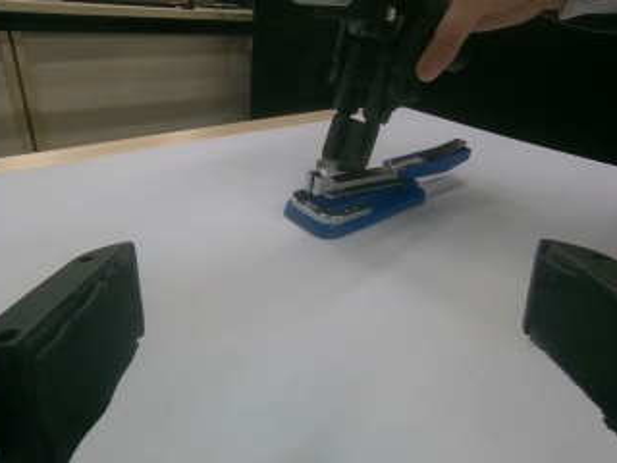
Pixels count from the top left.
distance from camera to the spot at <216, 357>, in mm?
206 millimetres
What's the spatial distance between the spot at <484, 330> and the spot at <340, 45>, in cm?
22.4 centimetres
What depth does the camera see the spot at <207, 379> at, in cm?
19.4 centimetres
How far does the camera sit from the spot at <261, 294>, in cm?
25.1 centimetres
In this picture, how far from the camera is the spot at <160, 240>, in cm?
29.1 centimetres
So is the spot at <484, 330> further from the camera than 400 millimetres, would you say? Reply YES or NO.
NO
